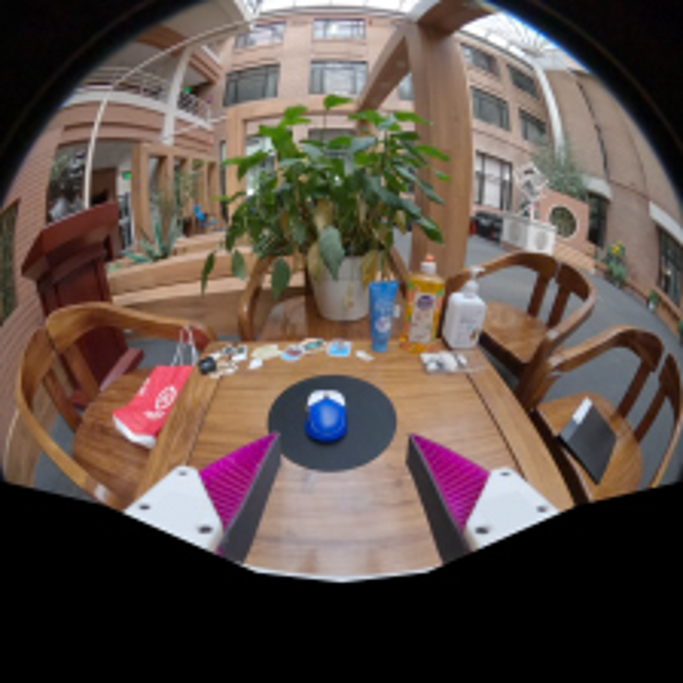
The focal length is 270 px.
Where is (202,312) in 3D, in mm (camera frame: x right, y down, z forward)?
(-921, -186, 1593)

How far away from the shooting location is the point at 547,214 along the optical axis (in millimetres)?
5367

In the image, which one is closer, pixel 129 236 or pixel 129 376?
pixel 129 376

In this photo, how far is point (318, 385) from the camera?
1.626 feet

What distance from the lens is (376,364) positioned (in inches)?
22.11

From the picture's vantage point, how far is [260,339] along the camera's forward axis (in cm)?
96.4

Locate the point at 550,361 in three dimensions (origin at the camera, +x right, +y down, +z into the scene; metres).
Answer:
(0.610, 0.061, 0.599)

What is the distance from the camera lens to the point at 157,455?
1.070 ft

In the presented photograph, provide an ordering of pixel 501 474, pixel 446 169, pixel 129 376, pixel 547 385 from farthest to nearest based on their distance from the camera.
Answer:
pixel 446 169 > pixel 129 376 > pixel 547 385 > pixel 501 474

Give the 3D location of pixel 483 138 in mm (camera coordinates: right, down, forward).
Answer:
(3961, -5657, 4932)

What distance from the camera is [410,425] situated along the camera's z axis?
1.365ft

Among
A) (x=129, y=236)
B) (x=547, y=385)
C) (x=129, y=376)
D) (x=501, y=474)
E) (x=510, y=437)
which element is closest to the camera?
(x=501, y=474)

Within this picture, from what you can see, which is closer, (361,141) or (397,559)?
(397,559)

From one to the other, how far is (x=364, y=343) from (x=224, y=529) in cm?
57.6

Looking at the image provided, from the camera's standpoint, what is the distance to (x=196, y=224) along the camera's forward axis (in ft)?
17.918

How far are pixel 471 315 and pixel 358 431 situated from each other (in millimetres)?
368

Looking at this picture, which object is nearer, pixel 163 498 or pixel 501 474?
pixel 163 498

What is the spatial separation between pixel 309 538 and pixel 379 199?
0.829 meters

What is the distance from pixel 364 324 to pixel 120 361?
1564mm

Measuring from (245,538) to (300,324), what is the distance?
999 mm

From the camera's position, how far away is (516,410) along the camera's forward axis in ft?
1.382

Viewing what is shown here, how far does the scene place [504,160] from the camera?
5.219 metres

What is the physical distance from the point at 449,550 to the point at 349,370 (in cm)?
47.4
